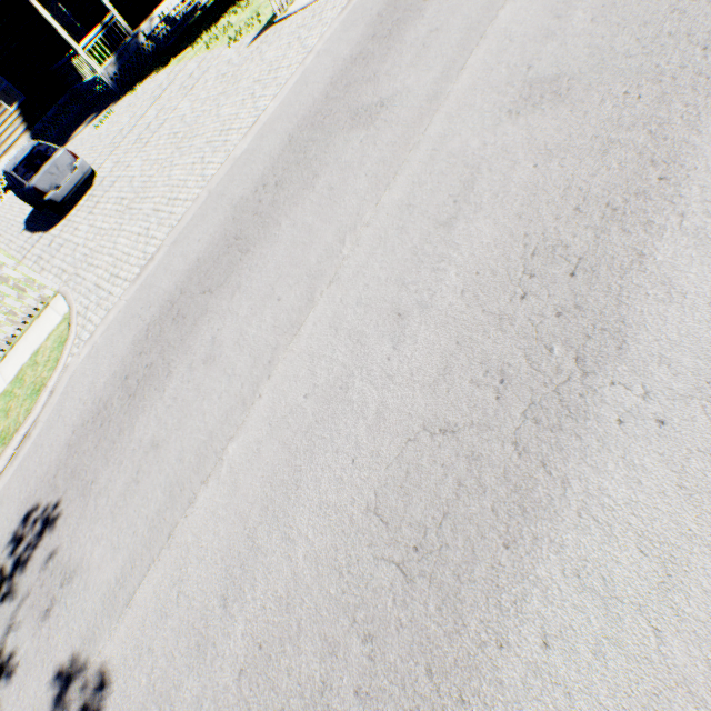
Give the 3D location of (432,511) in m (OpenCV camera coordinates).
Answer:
(0.60, 1.22, 2.77)

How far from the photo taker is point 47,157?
11117mm

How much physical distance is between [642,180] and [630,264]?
95cm

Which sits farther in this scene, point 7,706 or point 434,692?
point 7,706

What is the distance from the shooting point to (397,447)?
3.13m

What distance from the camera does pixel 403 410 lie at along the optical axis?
10.7 ft

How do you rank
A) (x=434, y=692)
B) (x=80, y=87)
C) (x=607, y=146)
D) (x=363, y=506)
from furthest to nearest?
(x=80, y=87), (x=607, y=146), (x=363, y=506), (x=434, y=692)

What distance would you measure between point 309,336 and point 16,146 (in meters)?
24.6

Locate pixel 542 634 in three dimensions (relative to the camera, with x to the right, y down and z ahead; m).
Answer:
(1.15, 1.72, 2.19)

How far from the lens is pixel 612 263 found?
3.01 metres

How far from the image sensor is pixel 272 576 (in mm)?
3111

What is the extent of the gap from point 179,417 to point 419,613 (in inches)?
141

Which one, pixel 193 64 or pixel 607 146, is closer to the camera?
pixel 607 146

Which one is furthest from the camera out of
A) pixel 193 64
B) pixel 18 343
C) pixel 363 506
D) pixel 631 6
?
pixel 193 64

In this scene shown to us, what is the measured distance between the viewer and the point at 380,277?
413 cm

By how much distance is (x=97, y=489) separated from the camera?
4711 millimetres

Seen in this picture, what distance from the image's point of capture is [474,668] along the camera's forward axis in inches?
88.9

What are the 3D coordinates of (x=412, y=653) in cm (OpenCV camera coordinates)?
(39, 204, 243)

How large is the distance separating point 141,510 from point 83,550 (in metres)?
0.97

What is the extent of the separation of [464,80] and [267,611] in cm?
689

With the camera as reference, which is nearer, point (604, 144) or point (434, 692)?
point (434, 692)

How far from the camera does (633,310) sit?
9.12ft

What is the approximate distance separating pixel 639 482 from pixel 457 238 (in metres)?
2.73
